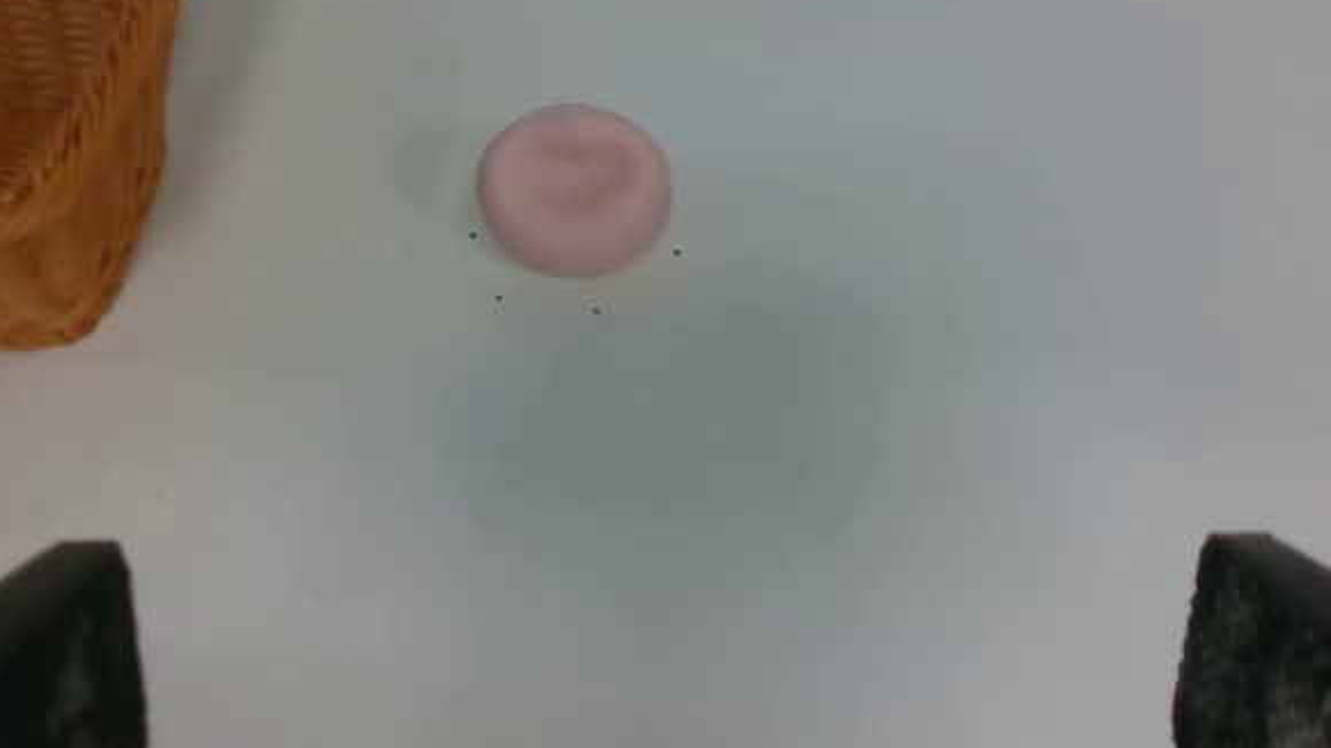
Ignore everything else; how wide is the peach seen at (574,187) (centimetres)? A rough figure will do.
Approx. 7 centimetres.
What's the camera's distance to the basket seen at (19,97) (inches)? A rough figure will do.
Approx. 22 inches.
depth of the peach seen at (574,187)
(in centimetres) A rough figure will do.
Approx. 49 centimetres.
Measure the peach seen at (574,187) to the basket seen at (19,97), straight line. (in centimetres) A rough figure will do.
Approx. 23 centimetres.
